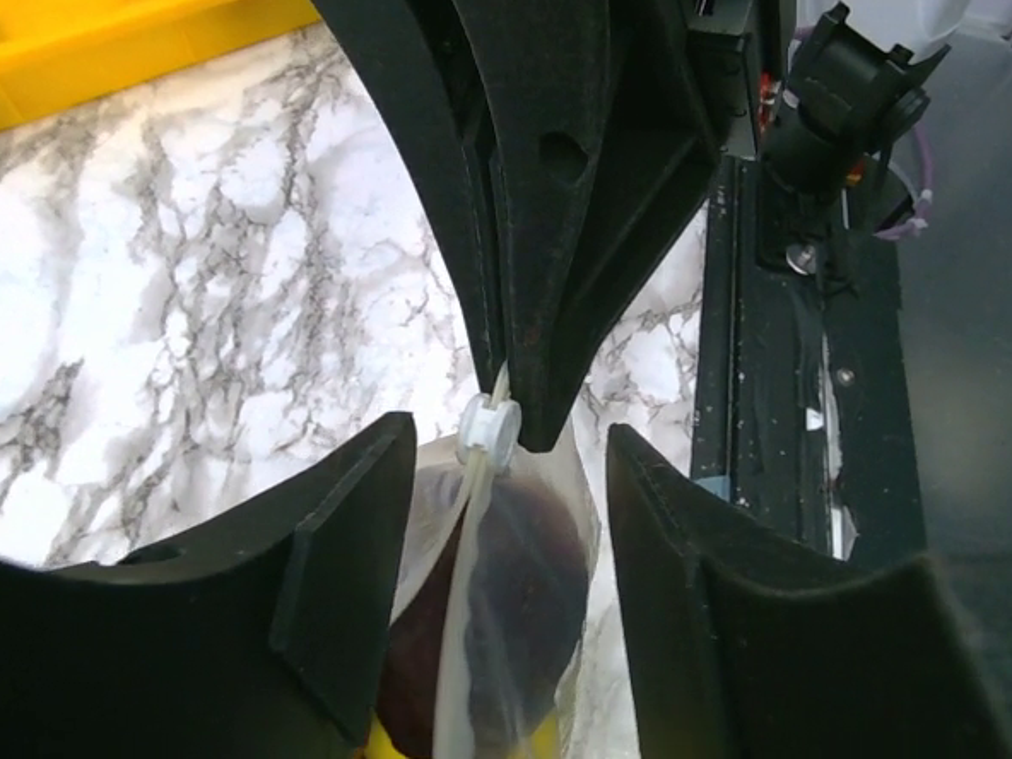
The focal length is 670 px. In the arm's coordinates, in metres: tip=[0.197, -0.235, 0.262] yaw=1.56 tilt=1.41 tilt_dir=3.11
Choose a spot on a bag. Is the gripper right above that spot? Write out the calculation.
Bag: at (496, 647)
Spot straight below the gripper: (504, 441)
Gap right in the picture ≈ 0.000 m
Gap up in the picture ≈ -0.039 m
Picture right, in the arm's axes = (cos(yaw), sin(yaw)) = (cos(1.56), sin(1.56)) = (0.011, 1.000)
Picture up, in the arm's axes = (-sin(yaw), cos(yaw)) = (-1.000, 0.011)
Move = gap right × picture right + gap up × picture up = 0.000 × (0.011, 1.000) + (-0.039) × (-1.000, 0.011) = (0.039, 0.000) m
Target = tip + move = (0.197, -0.235) + (0.039, 0.000) = (0.236, -0.235) m
Distance to move = √(0.039² + 0.000²) = 0.039 m
Lined up (within 0.02 m)? 0.039 ≥ 0.02, so no
